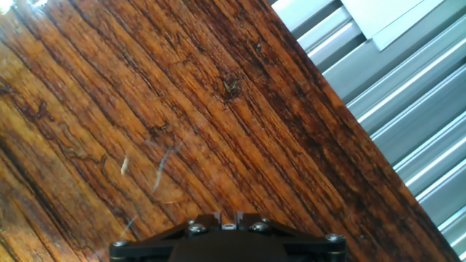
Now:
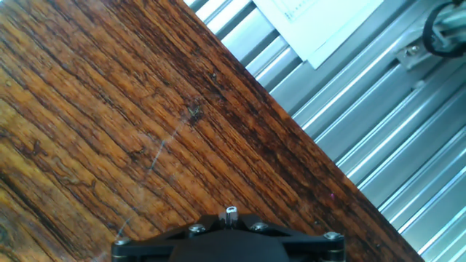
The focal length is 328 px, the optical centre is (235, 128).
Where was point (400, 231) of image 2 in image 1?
[461, 256]
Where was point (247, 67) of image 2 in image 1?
[298, 40]
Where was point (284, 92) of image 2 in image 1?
[339, 75]
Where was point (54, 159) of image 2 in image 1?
[61, 125]
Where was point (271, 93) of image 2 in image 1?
[324, 74]
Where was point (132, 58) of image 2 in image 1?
[165, 16]
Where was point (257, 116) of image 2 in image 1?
[304, 100]
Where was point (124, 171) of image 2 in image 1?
[140, 149]
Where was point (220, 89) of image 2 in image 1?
[264, 64]
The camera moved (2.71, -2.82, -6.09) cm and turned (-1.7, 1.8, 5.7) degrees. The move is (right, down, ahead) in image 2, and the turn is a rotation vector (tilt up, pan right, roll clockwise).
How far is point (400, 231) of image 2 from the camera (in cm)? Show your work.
In image 1: (461, 256)
Lens distortion: small
Without the rotation = (461, 256) rotated by (1.7, -1.8, -5.7) degrees = (455, 221)
Parallax in x = 455 − 400 = 55 px
Pixels from centre = 455 − 235 = 220 px
Depth = (focal length × move right − pixels from centre × move ahead) / parallax = (328 × 2.71 − 220 × (-6.09)) / 55 = (888.88 − (-1339.8)) / 55 = 2228.68 / 55 = 40.5 cm
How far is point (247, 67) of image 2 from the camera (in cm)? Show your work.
In image 1: (298, 40)
Lens distortion: small
Without the rotation = (298, 40) rotated by (1.7, -1.8, -5.7) degrees = (278, 25)
Parallax in y = 25 − 67 = -42 px
Pixels from centre = 25 − 128 = -103 px
Depth = (focal length × move down − pixels from centre × move ahead) / parallax = (328 × (-2.82) − (-103) × (-6.09)) / (-42) = (-924.96 − 627.27) / (-42) = -1552.23 / (-42) = 37.0 cm
